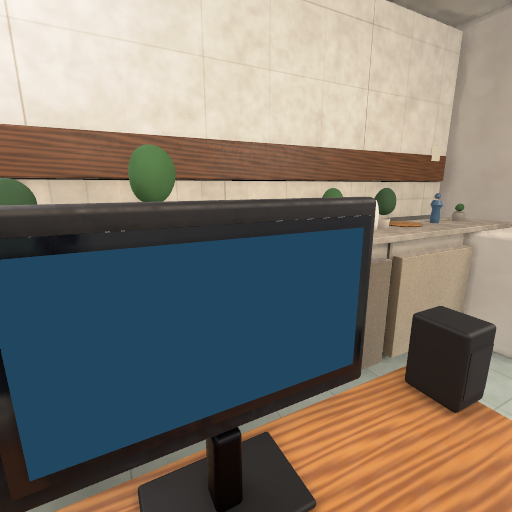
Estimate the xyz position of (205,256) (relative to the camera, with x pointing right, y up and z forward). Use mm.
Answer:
(-65, -1, 383)

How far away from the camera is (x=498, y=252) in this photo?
7.401ft

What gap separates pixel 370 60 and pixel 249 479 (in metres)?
3.054

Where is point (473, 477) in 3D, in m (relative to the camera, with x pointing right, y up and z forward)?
(0.428, -0.436, 0.583)

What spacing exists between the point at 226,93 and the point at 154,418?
6.953ft

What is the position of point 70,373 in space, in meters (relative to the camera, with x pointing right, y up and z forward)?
(-0.211, -0.134, 0.336)

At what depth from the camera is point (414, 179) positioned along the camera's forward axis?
10.150 ft

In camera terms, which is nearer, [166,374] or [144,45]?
[166,374]

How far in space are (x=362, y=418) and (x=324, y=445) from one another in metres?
0.136

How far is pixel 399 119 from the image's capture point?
9.306 ft

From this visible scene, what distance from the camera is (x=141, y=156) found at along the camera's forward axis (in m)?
1.363

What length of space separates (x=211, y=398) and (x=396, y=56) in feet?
10.763

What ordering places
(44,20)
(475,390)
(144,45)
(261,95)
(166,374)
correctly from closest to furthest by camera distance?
(166,374) < (475,390) < (44,20) < (144,45) < (261,95)

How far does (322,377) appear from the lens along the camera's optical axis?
0.537m

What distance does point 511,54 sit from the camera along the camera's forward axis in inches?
107.77

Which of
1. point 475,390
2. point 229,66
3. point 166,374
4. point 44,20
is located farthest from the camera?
point 229,66

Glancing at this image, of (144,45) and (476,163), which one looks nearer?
(144,45)

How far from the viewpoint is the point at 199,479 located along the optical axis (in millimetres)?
559

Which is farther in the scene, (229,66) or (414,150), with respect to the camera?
(414,150)

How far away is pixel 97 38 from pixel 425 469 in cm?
230.9

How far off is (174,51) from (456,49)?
291.4cm

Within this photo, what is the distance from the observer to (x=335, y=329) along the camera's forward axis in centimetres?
52.3

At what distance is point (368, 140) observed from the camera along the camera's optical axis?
2711 mm
